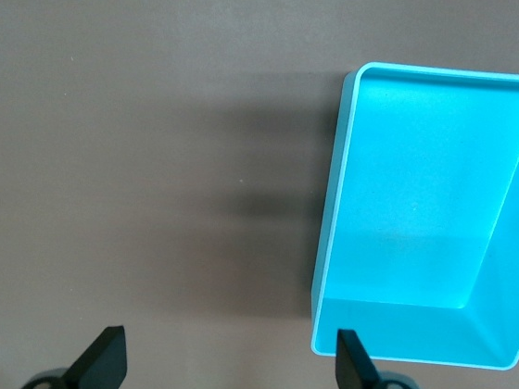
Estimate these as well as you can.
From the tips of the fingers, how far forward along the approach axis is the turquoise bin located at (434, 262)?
30.6 centimetres more.
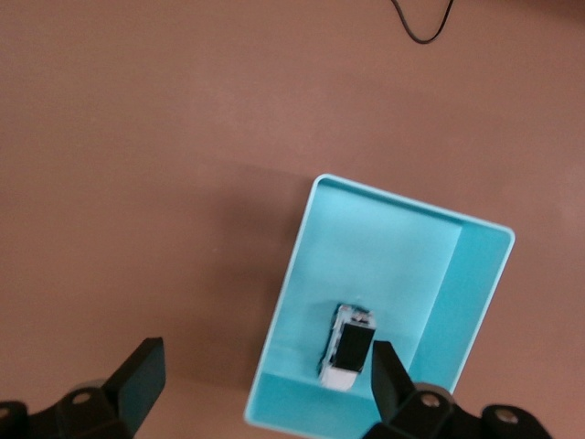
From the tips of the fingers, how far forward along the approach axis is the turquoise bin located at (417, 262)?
33.6 centimetres more.
